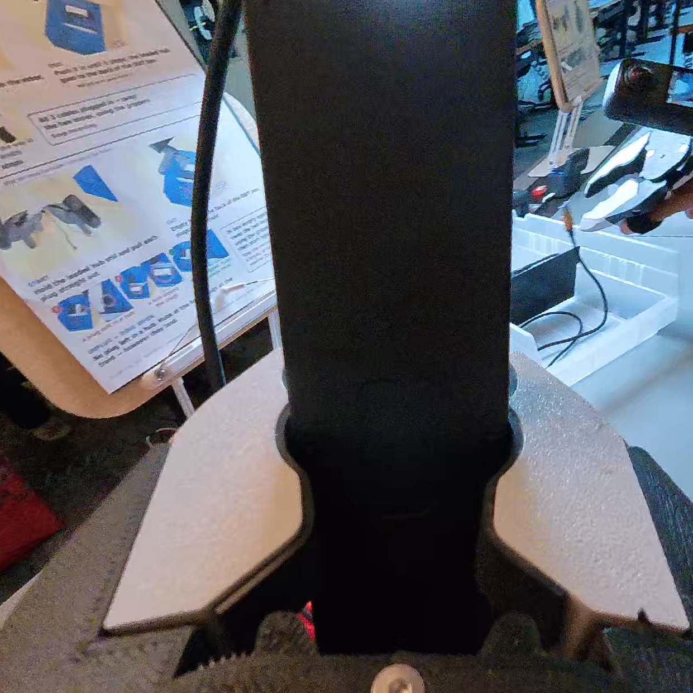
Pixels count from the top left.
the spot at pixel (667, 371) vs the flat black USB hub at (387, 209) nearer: The flat black USB hub at (387, 209)
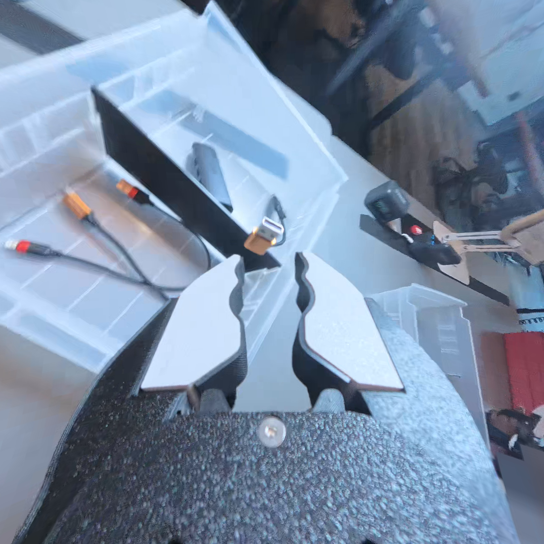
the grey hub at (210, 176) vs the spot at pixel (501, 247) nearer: The grey hub at (210, 176)
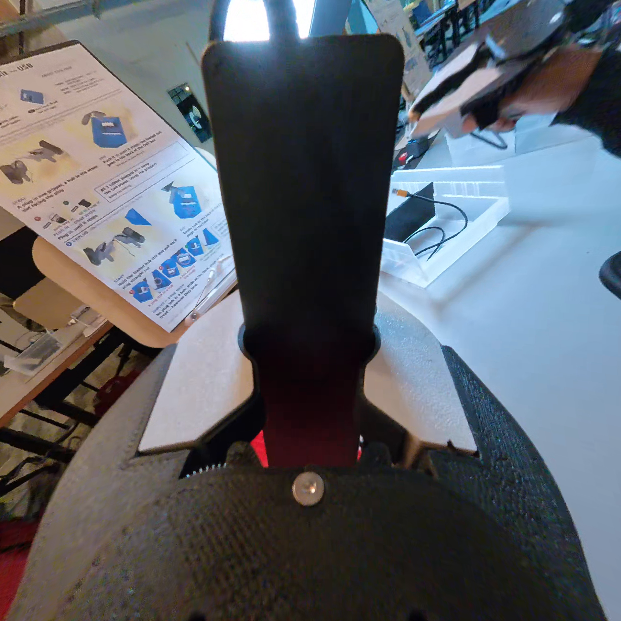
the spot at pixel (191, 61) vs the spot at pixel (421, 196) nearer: The spot at pixel (421, 196)
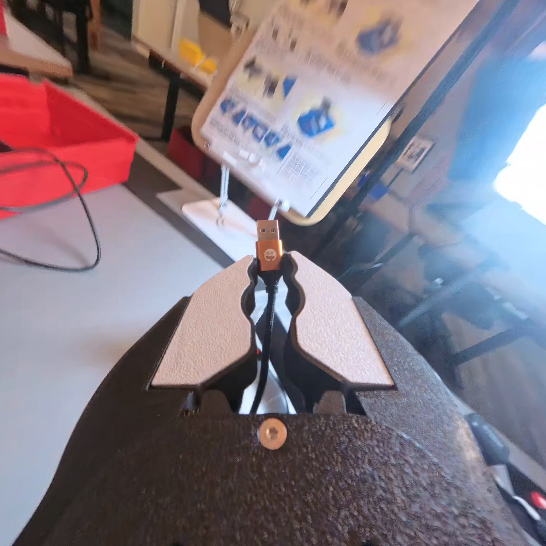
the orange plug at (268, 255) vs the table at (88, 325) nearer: The orange plug
